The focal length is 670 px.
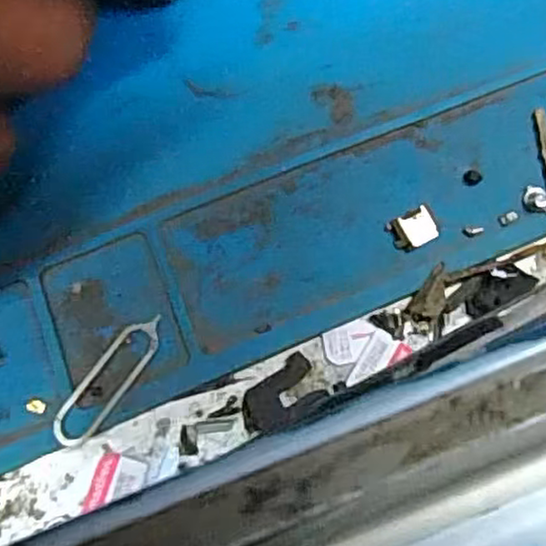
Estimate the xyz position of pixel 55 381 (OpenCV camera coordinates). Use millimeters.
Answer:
(-39, 19, 127)

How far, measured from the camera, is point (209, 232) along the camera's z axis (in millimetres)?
132

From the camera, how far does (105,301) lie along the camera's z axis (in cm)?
13.0

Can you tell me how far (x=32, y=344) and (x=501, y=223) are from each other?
9.2 centimetres

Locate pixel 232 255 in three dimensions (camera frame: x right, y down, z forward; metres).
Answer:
(-0.008, -0.004, 0.131)

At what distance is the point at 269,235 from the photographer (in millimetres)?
131

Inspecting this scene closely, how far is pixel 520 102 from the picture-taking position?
5.33 inches

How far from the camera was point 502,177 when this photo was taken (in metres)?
0.133

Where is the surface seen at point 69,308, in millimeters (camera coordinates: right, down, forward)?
(-38, 6, 130)

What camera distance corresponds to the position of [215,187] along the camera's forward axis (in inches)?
5.24

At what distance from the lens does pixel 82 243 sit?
0.430 feet

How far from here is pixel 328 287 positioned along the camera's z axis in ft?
0.425

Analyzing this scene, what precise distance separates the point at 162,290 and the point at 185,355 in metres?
0.013

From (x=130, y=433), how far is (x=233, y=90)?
69 mm

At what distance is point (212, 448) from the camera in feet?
0.421

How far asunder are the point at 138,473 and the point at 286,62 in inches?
3.34

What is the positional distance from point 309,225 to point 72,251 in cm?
4.6

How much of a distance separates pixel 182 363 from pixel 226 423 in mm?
14
